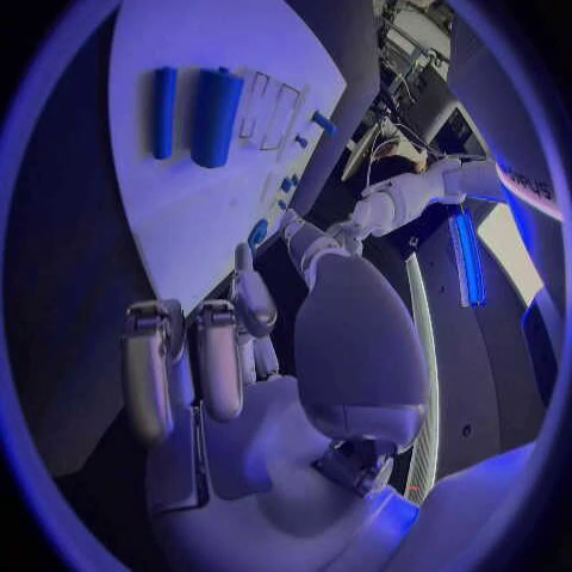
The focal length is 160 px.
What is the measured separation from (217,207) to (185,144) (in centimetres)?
9.4

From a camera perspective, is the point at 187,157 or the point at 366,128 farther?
the point at 366,128

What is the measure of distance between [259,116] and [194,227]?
0.411 ft

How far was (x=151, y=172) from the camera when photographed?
8.7 cm

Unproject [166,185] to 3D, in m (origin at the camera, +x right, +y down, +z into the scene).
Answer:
(-0.099, -0.070, 0.107)

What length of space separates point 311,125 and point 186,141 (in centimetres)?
23.6

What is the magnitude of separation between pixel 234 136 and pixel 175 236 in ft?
0.352

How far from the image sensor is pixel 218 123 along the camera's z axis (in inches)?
3.32

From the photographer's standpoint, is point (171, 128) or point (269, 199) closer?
point (171, 128)

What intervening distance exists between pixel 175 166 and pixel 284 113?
0.436ft

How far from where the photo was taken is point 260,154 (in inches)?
7.55

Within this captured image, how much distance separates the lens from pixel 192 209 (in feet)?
0.502

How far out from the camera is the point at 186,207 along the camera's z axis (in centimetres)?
14.4

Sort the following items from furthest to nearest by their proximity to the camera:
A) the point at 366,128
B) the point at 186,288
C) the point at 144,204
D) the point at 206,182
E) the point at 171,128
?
the point at 366,128 → the point at 186,288 → the point at 206,182 → the point at 144,204 → the point at 171,128

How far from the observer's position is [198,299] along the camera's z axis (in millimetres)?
307

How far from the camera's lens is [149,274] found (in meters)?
0.146

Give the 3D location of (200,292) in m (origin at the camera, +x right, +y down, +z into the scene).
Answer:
(-0.163, 0.010, 0.300)

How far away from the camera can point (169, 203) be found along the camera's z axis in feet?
0.399

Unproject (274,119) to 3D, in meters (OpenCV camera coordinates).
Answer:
(-0.008, -0.152, 0.146)

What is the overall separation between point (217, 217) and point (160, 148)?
132 mm

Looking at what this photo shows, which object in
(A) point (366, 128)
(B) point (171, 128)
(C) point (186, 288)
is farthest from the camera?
(A) point (366, 128)

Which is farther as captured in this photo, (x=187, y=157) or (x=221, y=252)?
(x=221, y=252)

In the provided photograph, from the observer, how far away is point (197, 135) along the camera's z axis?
8.8 cm
